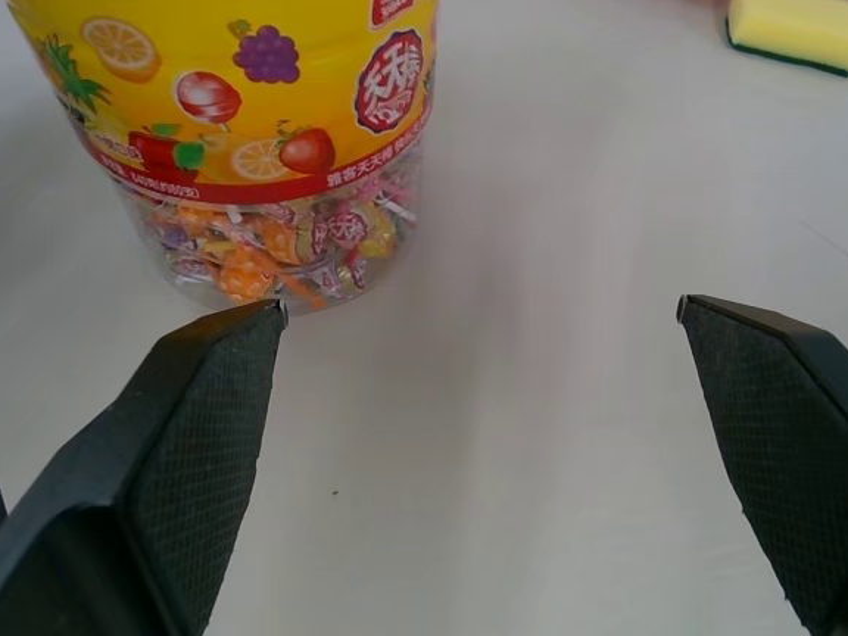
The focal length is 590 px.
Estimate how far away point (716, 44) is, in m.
0.46
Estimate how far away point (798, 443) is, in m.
0.07
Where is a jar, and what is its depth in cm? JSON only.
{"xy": [246, 92], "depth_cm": 16.4}
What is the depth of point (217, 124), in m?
0.17
